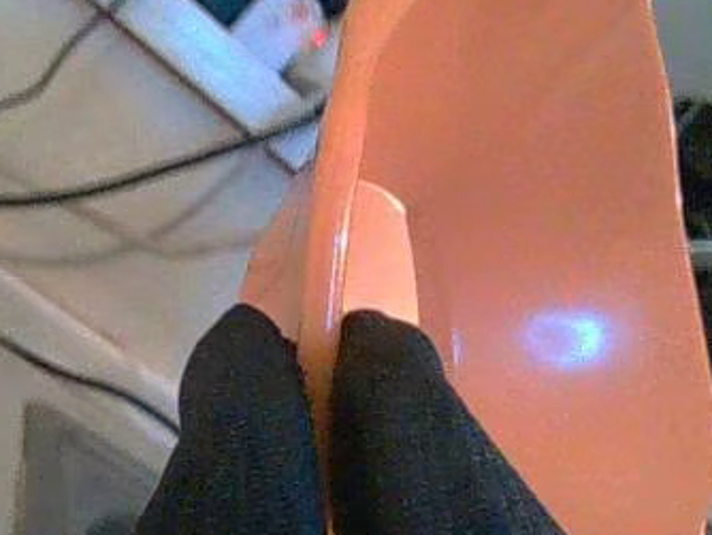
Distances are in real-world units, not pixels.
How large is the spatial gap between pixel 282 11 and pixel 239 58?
0.168 ft

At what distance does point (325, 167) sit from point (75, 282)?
1.497 feet

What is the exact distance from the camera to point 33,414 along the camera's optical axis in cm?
45.0

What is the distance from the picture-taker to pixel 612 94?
20.6cm

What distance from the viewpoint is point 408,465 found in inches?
2.77

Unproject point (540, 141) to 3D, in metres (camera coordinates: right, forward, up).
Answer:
(0.043, 0.213, 0.030)

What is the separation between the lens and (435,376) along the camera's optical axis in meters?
0.08

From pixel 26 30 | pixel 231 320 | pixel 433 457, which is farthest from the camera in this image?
pixel 26 30

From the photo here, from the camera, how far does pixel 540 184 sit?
219 mm

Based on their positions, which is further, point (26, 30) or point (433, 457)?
point (26, 30)

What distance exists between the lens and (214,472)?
67 mm

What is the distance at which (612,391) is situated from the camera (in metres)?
0.23

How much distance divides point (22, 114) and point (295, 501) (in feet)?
1.50

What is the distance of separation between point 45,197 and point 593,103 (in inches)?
13.34

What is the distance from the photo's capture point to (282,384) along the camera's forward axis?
3.11 inches

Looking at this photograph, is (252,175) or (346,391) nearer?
(346,391)

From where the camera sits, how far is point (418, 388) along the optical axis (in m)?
0.08

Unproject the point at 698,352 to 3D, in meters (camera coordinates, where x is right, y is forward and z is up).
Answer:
(0.085, 0.229, -0.022)

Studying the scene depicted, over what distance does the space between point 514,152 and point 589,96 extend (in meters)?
0.02

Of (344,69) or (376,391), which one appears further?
(344,69)

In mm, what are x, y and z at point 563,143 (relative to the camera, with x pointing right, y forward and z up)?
(49, 214, 29)

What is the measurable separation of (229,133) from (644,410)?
34.4 centimetres

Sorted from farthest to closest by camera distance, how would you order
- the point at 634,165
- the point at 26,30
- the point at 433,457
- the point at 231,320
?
1. the point at 26,30
2. the point at 634,165
3. the point at 231,320
4. the point at 433,457
